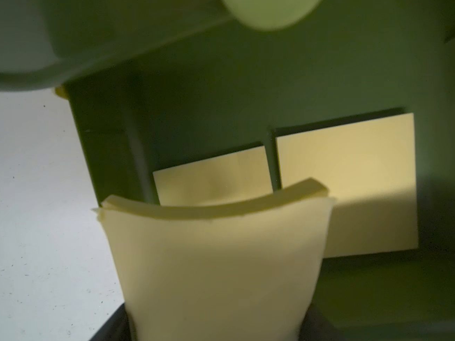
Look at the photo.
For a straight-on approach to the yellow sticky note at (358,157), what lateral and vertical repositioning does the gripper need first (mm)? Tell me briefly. Correction is 85 mm to the right and 34 mm up.
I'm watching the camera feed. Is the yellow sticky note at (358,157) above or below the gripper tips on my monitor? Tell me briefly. In the photo, the yellow sticky note at (358,157) is above the gripper tips.
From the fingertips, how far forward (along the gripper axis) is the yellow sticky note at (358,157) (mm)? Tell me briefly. 77 mm in the pointing direction.
